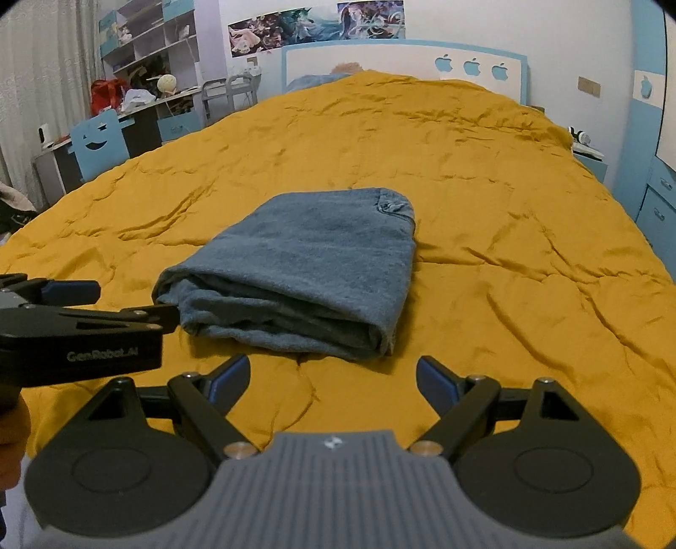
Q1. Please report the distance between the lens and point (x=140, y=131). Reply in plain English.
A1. 2.010 m from the camera.

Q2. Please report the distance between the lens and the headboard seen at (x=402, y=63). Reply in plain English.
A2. 1.606 m from the camera.

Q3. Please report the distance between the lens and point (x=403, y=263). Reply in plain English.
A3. 0.298 m from the camera.

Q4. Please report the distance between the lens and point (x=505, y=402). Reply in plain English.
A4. 0.083 m from the camera.

